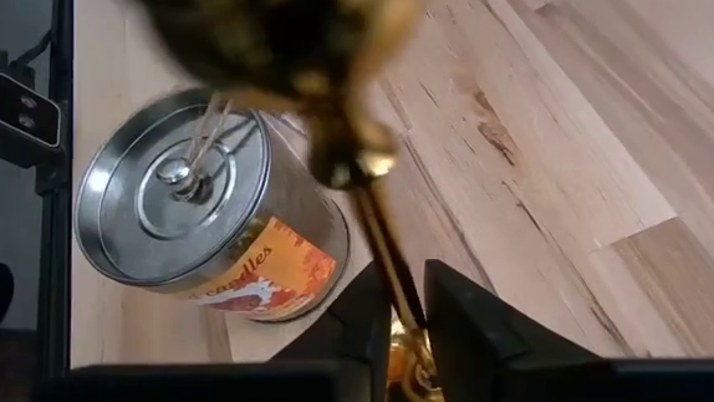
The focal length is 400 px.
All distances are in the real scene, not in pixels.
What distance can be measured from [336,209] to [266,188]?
0.274 ft

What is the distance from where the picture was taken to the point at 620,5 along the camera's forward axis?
228 mm

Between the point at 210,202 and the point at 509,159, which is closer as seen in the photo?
the point at 210,202

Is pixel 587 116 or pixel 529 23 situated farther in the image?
pixel 529 23

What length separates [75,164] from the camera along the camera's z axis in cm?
30.4

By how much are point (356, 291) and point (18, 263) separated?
29.5 centimetres

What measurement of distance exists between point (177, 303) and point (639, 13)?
0.31 metres

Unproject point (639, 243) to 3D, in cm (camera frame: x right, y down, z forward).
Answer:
(12.8, 1.9, 17.6)

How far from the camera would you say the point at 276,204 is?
0.14m

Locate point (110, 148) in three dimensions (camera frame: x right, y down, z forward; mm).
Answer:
(-94, -20, 159)

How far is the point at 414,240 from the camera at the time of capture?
8.21 inches

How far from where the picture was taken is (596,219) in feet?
0.61

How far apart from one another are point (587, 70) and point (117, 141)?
23.2cm

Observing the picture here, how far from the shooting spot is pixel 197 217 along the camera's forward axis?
0.14m

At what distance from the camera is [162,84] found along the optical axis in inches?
12.41

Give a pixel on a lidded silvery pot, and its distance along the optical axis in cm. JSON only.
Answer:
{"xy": [188, 217], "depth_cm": 14.7}

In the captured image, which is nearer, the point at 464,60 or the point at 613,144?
the point at 613,144

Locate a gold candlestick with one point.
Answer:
(373, 223)

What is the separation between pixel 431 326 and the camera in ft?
0.31
